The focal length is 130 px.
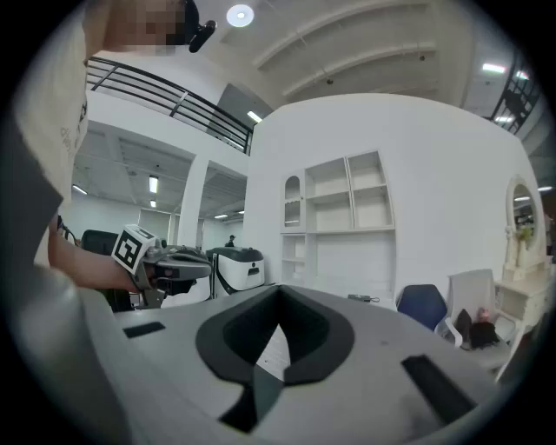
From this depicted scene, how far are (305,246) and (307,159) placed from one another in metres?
1.102

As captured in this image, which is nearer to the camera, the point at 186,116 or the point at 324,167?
the point at 324,167

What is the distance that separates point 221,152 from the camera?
6.737 ft

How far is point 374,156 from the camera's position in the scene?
922 millimetres

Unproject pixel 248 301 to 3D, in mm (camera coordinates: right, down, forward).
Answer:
(-19, 54, 74)

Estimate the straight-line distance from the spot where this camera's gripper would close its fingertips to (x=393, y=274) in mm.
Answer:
1128

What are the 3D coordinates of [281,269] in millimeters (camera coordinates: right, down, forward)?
(31, 531, 1267)

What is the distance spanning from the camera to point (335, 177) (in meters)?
1.303

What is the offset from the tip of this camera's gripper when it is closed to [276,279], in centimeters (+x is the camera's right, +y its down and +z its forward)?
(-0.9, 72.7, 144.4)

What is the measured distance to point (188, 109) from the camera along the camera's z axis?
167.6 centimetres

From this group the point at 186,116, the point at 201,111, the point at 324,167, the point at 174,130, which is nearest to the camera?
the point at 324,167

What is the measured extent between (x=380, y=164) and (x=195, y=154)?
7.626 feet

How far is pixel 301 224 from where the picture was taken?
1192mm

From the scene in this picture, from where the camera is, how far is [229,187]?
11.071ft

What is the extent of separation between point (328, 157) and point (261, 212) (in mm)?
1188

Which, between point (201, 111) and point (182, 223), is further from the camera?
point (201, 111)

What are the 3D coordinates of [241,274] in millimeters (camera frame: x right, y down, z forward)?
(-371, 585, 1258)

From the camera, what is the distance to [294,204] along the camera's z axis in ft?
4.258

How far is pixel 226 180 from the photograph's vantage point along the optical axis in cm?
296.8

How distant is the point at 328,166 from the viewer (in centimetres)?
119.7

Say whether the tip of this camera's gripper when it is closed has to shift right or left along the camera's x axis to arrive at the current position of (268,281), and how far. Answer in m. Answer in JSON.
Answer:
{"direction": "left", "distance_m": 0.125}

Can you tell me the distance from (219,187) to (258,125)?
187.9 centimetres

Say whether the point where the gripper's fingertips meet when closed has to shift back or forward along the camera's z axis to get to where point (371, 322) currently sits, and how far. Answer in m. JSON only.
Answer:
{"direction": "back", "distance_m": 0.066}

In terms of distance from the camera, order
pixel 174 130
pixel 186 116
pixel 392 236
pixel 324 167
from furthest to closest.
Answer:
pixel 186 116, pixel 174 130, pixel 324 167, pixel 392 236

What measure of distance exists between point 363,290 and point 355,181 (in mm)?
1021

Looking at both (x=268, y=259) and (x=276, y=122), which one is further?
(x=276, y=122)

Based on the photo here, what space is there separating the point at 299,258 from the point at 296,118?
6.982 ft
